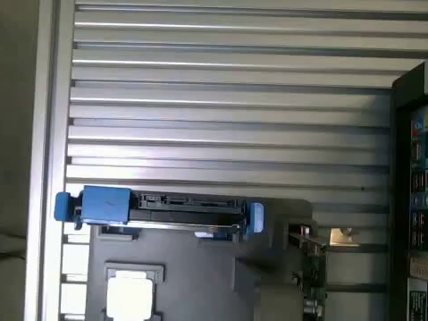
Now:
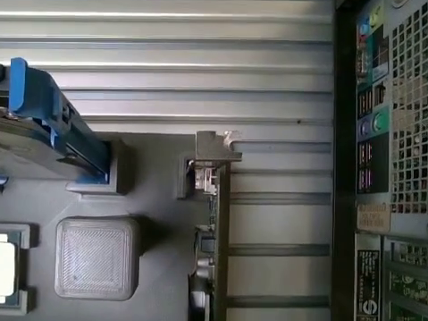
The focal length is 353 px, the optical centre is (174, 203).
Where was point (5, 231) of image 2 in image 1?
[144, 270]
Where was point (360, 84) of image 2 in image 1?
[414, 167]
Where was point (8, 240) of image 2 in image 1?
[147, 277]
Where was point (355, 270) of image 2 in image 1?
[407, 306]
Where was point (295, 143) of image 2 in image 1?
[359, 205]
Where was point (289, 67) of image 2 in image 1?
[355, 147]
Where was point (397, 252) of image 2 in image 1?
out of view
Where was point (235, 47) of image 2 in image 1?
[314, 131]
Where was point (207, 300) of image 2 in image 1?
out of view
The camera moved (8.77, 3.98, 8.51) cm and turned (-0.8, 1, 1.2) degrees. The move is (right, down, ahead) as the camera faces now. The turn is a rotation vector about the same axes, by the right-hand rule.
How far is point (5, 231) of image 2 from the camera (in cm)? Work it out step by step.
In image 1: (144, 270)
Lens distortion: small
Corrected for the turn = (144, 270) rotated by (0.8, -1, -1.2) degrees = (139, 266)
Parallax in x = 139 - 5 = 134 px
Pixels from centre = 139 - 174 = -35 px
Depth = (focal length * move right - pixels from centre * move ahead) / parallax = (353 * 8.77 - (-35) * 8.51) / 134 = (3095.81 - (-297.85)) / 134 = 3393.66 / 134 = 25.3 cm
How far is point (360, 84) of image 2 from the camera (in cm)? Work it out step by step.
In image 1: (414, 167)
Lens distortion: small
Corrected for the turn = (414, 167) rotated by (0.8, -1, -1.2) degrees = (405, 158)
Parallax in y = 158 - 84 = 74 px
Pixels from centre = 158 - 203 = -45 px
Depth = (focal length * move down - pixels from centre * move ahead) / parallax = (353 * 3.98 - (-45) * 8.51) / 74 = (1404.94 - (-382.95)) / 74 = 1787.89 / 74 = 24.2 cm
